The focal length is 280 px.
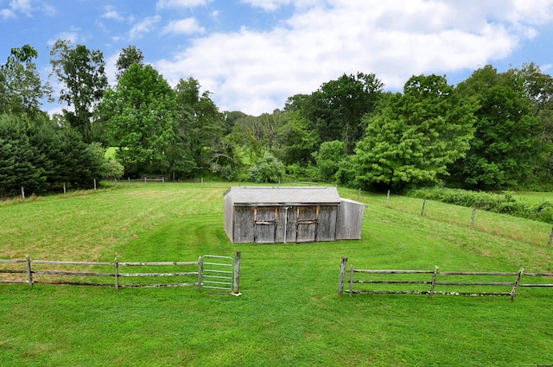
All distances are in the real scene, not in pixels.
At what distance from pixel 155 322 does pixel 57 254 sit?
25.4ft

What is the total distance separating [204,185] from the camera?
1528 inches

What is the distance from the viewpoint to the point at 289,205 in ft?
49.2

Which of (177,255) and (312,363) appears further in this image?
(177,255)

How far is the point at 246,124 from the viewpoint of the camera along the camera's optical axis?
58844mm

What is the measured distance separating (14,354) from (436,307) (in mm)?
11808

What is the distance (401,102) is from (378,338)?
107 feet

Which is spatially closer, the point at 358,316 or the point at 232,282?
the point at 358,316

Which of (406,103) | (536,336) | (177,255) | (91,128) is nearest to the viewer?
(536,336)

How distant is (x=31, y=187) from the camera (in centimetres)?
2538

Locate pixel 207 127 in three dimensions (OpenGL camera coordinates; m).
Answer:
(-11.09, 9.07, -44.72)

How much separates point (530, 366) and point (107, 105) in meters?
43.7

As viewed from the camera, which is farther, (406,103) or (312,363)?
(406,103)

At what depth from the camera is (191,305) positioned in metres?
8.81

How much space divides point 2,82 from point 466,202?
51.9m

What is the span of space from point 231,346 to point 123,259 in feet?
24.8

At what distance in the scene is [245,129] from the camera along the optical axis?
54.0m

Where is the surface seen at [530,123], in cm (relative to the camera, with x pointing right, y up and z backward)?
(3301, 773, -3594)

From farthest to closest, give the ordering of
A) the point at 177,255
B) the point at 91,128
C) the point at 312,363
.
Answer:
the point at 91,128 → the point at 177,255 → the point at 312,363

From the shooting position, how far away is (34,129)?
26.2 m

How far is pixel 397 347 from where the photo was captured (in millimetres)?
7211

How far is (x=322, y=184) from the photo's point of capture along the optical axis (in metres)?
44.1

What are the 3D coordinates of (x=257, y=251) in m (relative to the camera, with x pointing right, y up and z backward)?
(-0.97, -3.41, -13.84)
